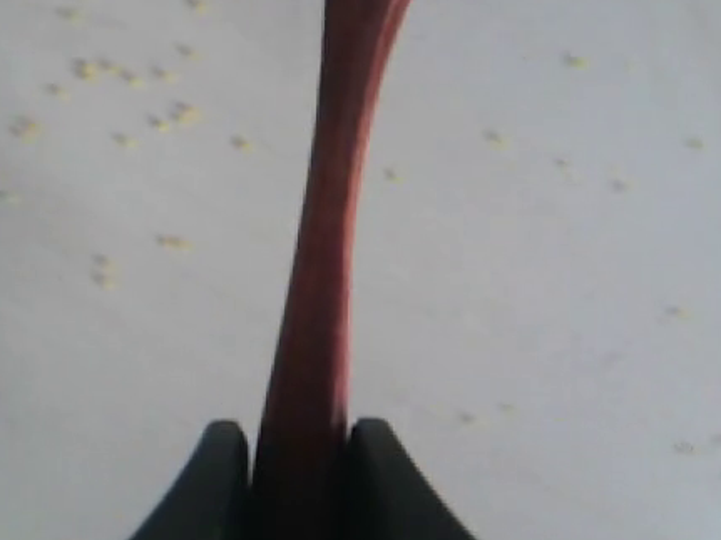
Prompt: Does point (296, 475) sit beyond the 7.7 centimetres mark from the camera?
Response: Yes

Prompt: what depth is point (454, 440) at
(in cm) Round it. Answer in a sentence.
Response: Point (454, 440) has a depth from the camera of 16 centimetres.

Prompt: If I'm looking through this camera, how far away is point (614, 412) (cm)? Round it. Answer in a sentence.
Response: The distance from the camera to point (614, 412) is 17 centimetres.

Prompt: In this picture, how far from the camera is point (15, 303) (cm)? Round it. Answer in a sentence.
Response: The distance from the camera to point (15, 303) is 14 centimetres.

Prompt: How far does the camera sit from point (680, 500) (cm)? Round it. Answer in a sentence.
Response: In camera coordinates, point (680, 500) has a depth of 17 centimetres.

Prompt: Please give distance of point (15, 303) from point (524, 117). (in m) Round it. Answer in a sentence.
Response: The distance of point (15, 303) from point (524, 117) is about 0.10 metres.

